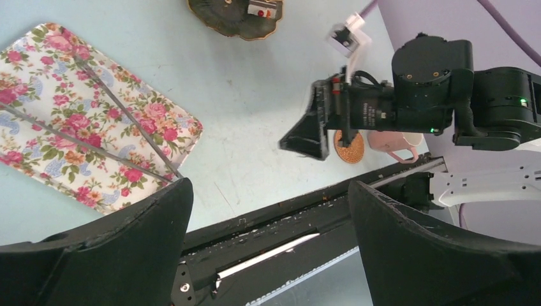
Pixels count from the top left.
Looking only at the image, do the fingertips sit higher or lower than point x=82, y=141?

lower

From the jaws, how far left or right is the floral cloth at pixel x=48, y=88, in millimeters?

left 340

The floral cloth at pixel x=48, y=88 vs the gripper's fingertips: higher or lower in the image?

higher

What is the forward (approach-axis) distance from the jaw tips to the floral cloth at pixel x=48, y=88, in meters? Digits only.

0.261

